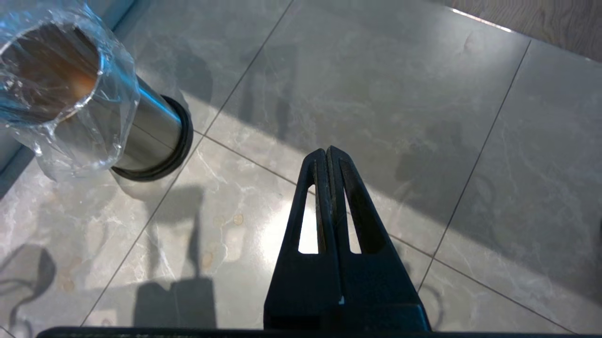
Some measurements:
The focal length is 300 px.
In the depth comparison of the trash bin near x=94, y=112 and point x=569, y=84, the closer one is the trash bin near x=94, y=112.
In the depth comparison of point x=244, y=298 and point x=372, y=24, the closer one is point x=244, y=298.
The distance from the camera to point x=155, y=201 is 70 centimetres.
